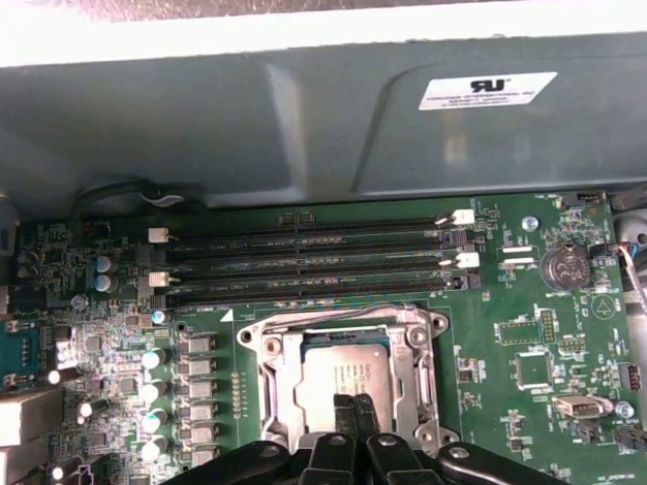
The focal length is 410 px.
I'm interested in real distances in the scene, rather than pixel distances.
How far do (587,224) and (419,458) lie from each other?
16.5 cm

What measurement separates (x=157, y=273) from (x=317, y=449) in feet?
0.378

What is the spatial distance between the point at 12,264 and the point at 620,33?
0.242 metres

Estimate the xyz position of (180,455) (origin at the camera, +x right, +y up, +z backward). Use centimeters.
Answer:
(-6.8, -10.1, -19.1)

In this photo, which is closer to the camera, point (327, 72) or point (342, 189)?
point (327, 72)

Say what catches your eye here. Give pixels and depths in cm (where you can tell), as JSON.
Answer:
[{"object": "thin wire lever", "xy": [349, 314]}, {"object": "case wall", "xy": [304, 119], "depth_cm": 11.4}, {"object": "cpu cover", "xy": [280, 358], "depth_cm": 19.3}]

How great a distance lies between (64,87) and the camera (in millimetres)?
95

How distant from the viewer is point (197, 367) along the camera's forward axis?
190 millimetres

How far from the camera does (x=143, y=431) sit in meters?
0.192

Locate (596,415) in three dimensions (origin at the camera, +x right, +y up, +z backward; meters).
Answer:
(0.125, -0.079, -0.183)

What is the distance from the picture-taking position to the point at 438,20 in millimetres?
60

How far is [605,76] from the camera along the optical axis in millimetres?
99

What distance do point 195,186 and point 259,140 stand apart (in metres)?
0.063

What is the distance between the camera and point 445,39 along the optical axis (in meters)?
0.061

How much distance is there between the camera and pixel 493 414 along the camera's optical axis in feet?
0.643

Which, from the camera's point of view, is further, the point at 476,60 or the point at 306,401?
the point at 306,401

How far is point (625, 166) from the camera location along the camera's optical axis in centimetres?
18.3

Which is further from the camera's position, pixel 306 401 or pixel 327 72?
pixel 306 401
